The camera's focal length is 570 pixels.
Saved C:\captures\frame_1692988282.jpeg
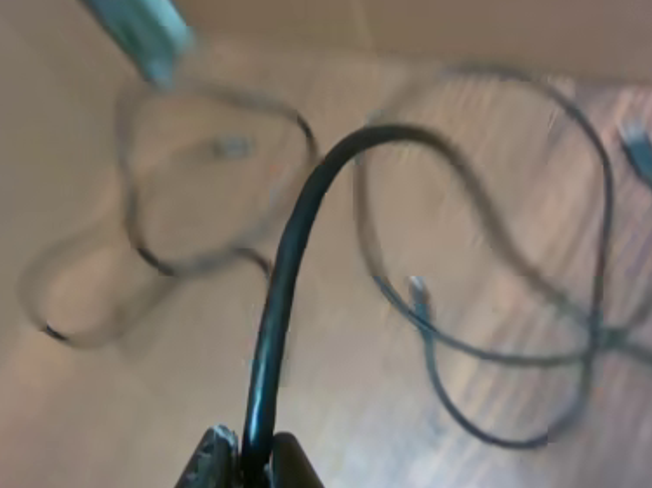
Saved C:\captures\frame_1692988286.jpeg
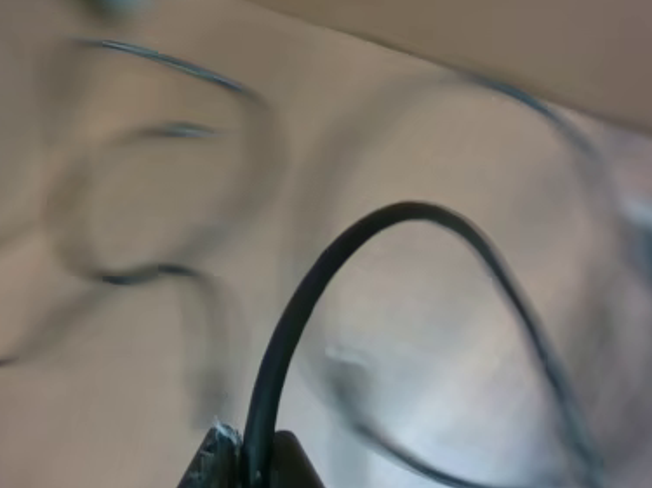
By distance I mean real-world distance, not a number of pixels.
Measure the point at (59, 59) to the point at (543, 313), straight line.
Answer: Close to 409 millimetres.
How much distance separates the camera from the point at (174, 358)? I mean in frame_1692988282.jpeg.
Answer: It's about 433 millimetres away.
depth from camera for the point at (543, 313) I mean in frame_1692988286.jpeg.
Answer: Approximately 297 millimetres.
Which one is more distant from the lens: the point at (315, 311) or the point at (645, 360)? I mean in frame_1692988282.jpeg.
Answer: I'd go with the point at (315, 311).
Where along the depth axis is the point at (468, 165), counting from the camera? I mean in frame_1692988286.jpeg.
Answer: About 332 millimetres from the camera.
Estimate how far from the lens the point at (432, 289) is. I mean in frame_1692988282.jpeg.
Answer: Close to 389 millimetres.
